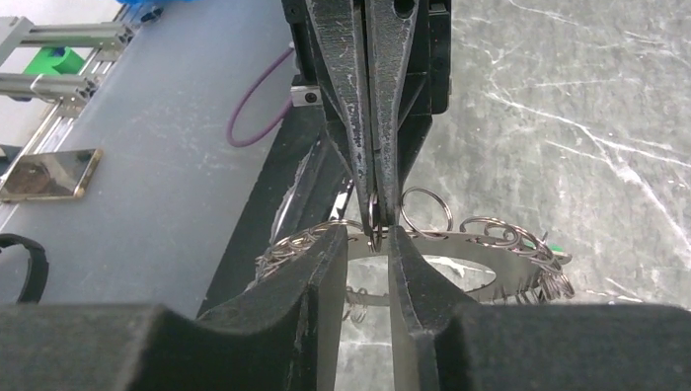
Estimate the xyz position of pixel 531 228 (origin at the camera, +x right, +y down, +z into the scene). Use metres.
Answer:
(0.169, 0.030, 0.376)

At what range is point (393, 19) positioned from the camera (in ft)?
0.496

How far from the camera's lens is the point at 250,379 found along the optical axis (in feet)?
0.176

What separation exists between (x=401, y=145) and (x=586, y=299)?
0.825 feet

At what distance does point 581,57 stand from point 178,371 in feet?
1.665

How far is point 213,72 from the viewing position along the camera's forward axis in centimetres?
63.6

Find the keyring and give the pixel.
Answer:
(510, 236)

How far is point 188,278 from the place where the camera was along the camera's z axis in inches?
18.95

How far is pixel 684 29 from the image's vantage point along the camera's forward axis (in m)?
0.407

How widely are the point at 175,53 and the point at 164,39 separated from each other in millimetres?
57

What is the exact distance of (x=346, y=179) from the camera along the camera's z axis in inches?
18.56

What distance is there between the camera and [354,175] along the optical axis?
151 mm

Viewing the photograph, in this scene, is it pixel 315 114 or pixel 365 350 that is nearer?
pixel 365 350

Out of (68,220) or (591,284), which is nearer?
(591,284)

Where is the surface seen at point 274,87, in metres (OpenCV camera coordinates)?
(-0.093, -0.144, 0.575)

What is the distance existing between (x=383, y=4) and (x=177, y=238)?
434 mm

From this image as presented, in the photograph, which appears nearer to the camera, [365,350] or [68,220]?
[365,350]

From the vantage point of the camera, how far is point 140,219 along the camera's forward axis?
1.800 ft
